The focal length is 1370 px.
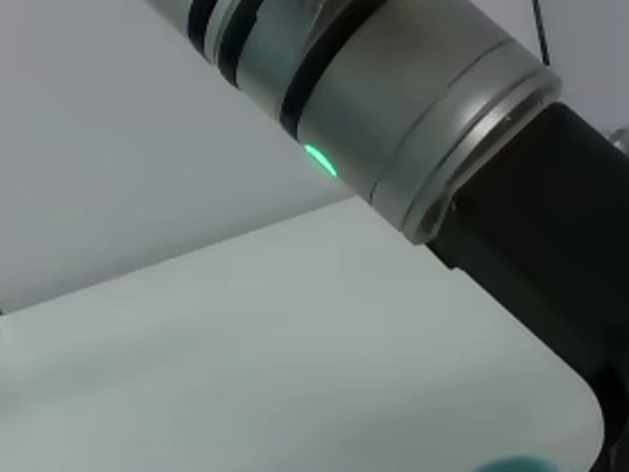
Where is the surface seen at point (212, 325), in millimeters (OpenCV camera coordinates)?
(-54, 48, 729)

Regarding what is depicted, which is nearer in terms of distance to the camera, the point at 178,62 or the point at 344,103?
the point at 344,103

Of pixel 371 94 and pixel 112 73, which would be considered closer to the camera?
pixel 371 94

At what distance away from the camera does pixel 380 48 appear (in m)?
0.336

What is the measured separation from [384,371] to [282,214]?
0.313 meters

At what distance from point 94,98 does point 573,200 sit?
0.572 metres

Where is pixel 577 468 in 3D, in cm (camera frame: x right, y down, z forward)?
(9.2, 8.2, 48.1)

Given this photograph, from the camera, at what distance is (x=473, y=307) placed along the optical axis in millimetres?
661

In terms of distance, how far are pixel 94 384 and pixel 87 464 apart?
10.2 centimetres

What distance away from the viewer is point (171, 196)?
883 millimetres

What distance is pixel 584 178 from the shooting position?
0.321 m

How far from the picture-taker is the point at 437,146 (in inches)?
12.91

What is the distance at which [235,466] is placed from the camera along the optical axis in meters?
0.548

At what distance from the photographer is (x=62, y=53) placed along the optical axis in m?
0.842

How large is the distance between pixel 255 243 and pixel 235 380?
0.229 m

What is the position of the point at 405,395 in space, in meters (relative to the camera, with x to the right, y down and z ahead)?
(0.038, 0.068, 0.577)

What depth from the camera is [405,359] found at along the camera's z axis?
0.617 meters

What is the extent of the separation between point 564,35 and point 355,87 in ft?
1.978

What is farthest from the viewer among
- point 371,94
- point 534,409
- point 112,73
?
point 112,73

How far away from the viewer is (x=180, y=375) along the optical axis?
667 mm

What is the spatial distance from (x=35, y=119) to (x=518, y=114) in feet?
1.851

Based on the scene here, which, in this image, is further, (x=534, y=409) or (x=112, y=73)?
(x=112, y=73)

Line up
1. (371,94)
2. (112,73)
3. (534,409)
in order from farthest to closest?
(112,73) → (534,409) → (371,94)
